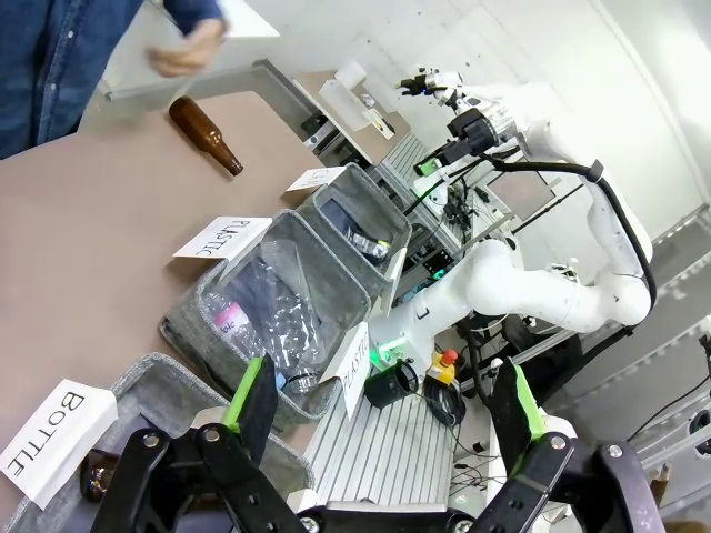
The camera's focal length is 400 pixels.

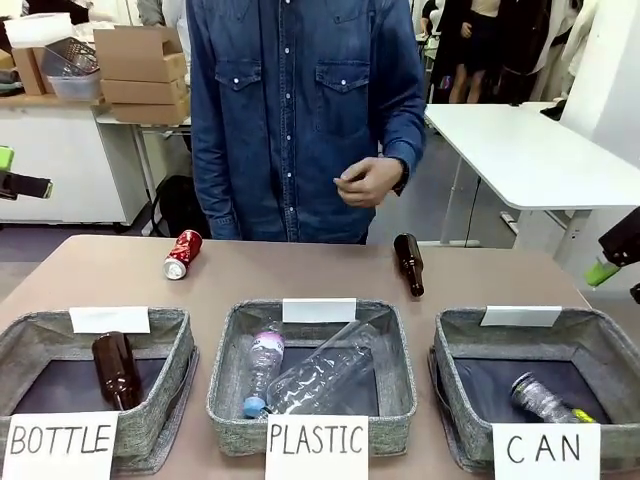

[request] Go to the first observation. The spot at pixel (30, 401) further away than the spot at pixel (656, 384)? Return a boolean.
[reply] False
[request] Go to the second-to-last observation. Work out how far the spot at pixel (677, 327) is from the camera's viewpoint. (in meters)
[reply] The range from the camera to the spot at pixel (677, 327) is 2.52 metres.
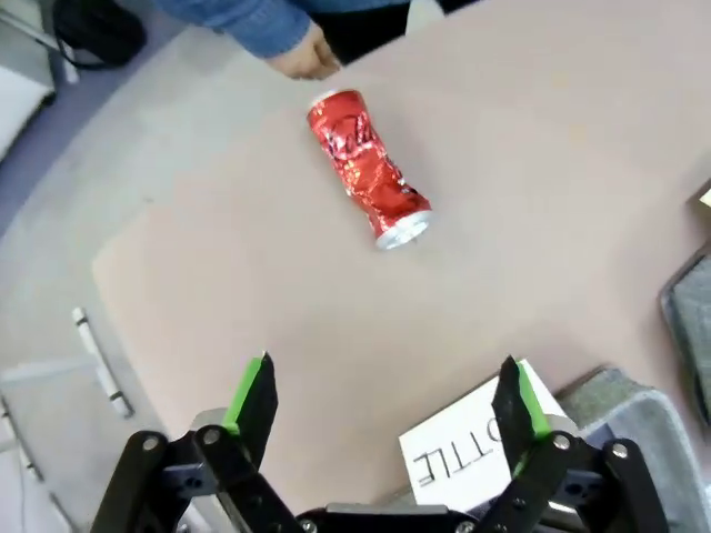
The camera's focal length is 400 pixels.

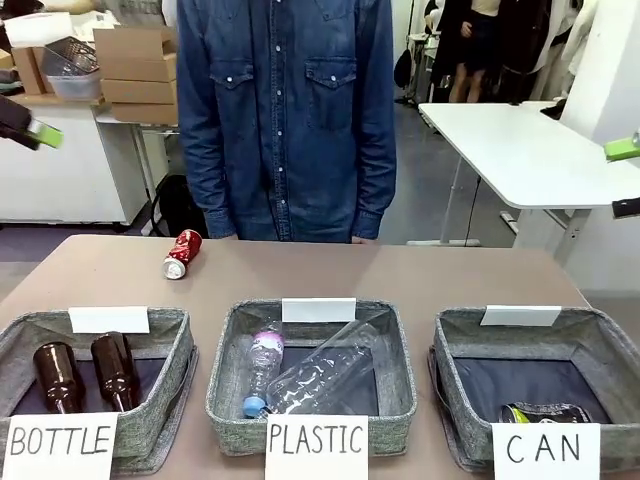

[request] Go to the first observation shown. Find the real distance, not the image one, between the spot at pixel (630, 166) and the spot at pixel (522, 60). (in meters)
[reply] The distance of the spot at pixel (630, 166) from the spot at pixel (522, 60) is about 1.22 metres.
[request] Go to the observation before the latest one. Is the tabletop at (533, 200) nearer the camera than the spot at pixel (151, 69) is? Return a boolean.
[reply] True
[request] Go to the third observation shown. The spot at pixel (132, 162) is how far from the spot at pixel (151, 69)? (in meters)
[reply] The spot at pixel (132, 162) lies at a distance from the spot at pixel (151, 69) of about 0.39 metres.
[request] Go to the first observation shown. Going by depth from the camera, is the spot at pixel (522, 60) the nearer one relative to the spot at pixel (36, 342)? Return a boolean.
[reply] False
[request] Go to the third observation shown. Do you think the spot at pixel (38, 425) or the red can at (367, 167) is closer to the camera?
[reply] Of the spot at pixel (38, 425) and the red can at (367, 167), the camera is closer to the red can at (367, 167).
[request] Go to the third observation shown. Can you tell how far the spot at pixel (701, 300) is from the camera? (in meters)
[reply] The spot at pixel (701, 300) is at a depth of 0.26 metres.
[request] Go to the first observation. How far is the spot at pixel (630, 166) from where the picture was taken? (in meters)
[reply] Along the camera's viewing axis, the spot at pixel (630, 166) is 2.65 metres out.
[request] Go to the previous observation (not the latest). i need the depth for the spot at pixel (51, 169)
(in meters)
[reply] The estimated depth of the spot at pixel (51, 169) from the camera is 1.28 metres.
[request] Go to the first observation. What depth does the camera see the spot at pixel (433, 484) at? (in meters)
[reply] From the lens, the spot at pixel (433, 484) is about 0.93 metres away.
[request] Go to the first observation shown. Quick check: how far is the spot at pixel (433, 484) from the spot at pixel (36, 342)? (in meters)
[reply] The distance separating the spot at pixel (433, 484) and the spot at pixel (36, 342) is roughly 0.91 metres.
